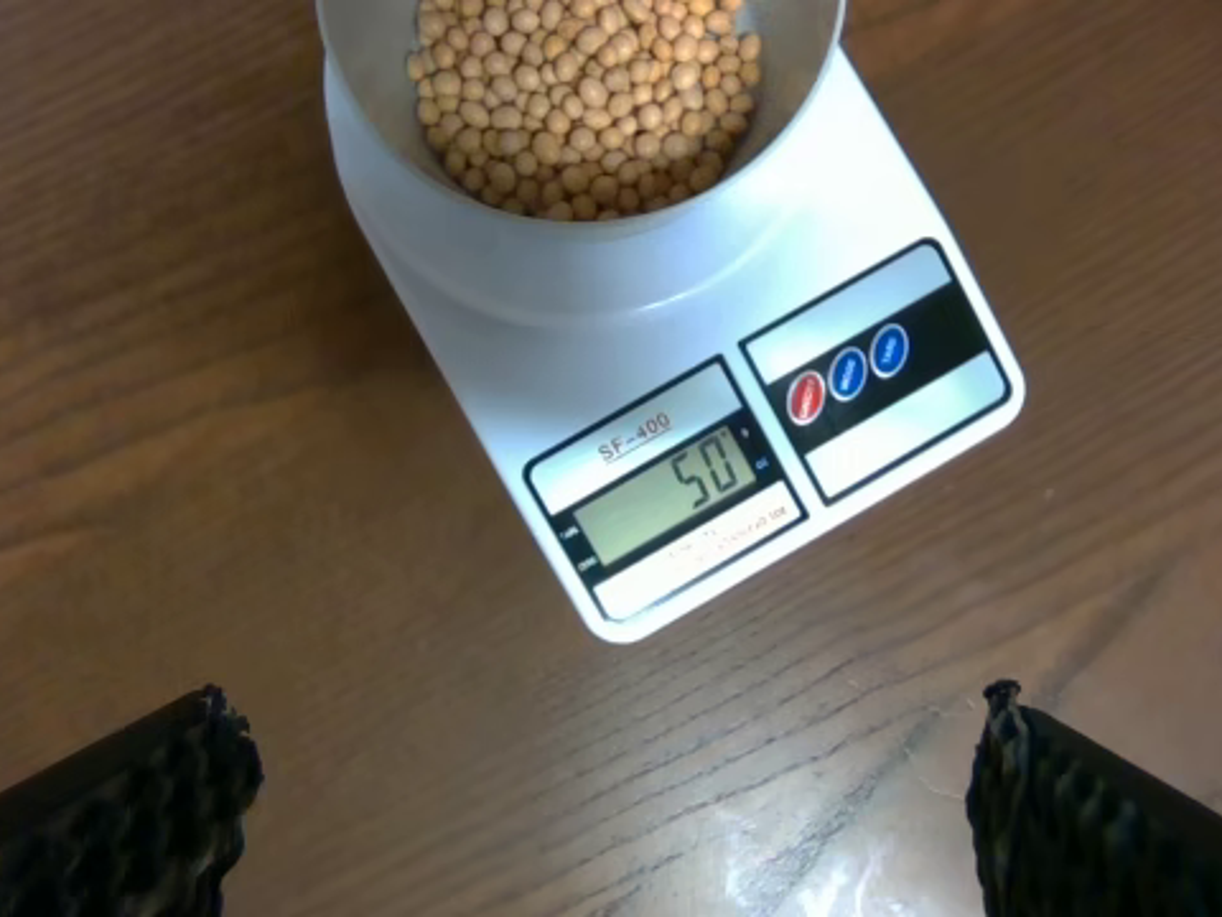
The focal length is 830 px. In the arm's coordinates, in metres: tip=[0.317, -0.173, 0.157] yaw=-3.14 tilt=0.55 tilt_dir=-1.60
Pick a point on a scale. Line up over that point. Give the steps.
Scale: at (706, 416)
Going straight down, the gripper lands at: (605, 622)
Error right in the picture ≈ 0.028 m
Error up in the picture ≈ 0.060 m
Picture right, in the arm's axes = (cos(yaw), sin(yaw)) = (cos(-3.14), sin(-3.14)) = (-1.000, -0.002)
Picture up, in the arm's axes = (-sin(yaw), cos(yaw)) = (0.002, -1.000)
Move = error right × picture right + error up × picture up = 0.028 × (-1.000, -0.002) + 0.060 × (0.002, -1.000) = (-0.028, -0.060) m
Goal = tip + move = (0.317, -0.173) + (-0.028, -0.060) = (0.289, -0.233) m
Distance to move = √((-0.028)² + (-0.060)²) = 0.066 m
Lined up already (within 0.02 m)? 0.066 ≥ 0.02, so no
